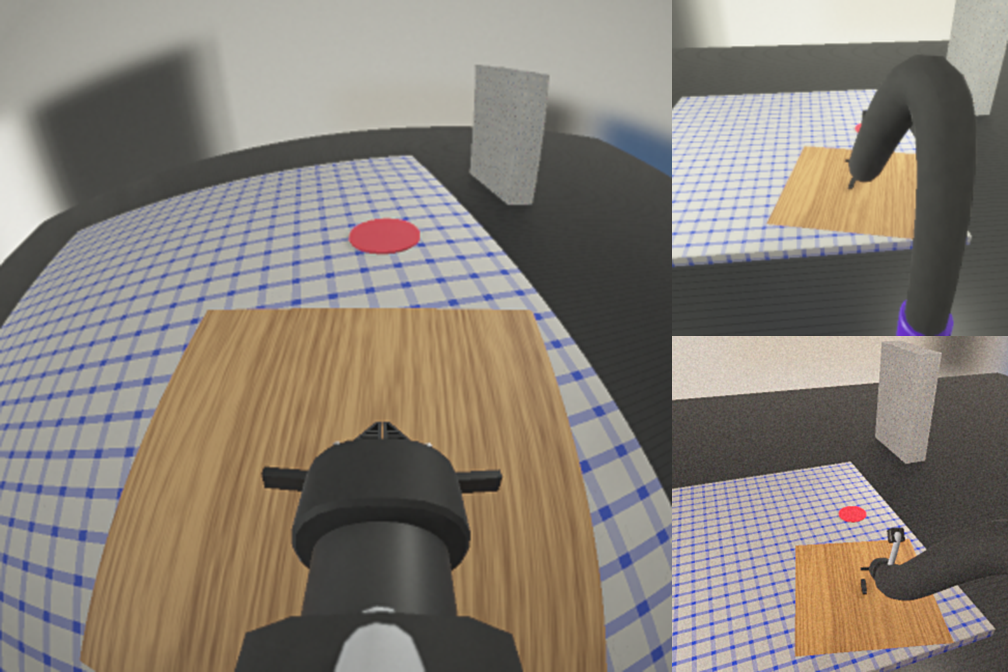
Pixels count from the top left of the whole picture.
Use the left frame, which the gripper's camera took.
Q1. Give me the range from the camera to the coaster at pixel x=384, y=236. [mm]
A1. 449 mm.

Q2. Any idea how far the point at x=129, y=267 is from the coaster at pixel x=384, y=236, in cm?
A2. 42.7 cm.

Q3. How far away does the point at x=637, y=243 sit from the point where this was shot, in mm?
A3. 1540 mm.

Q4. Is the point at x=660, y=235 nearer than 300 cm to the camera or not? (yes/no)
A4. Yes.

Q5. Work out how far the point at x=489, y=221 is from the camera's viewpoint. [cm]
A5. 181.4 cm.

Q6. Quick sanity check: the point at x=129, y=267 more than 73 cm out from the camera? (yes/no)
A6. No.

